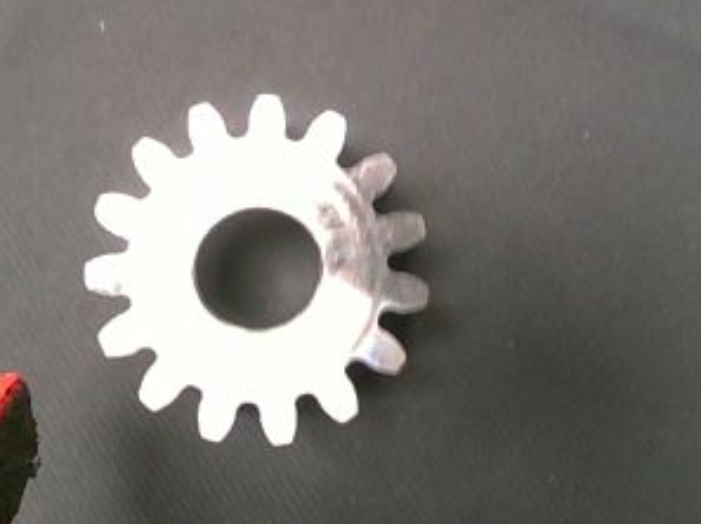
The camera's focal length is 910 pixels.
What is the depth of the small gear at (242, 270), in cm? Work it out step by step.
True size ~ 3.9 cm
Endpoints: (86, 270), (395, 270)
Apparent size = 395 - 86 = 309 px
Distance from the camera = focal length * true size / apparent size = 910 * 3.9 / 309 = 11.5 cm
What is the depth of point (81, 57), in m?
0.140
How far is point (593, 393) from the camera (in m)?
0.136
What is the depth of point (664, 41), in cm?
13.8
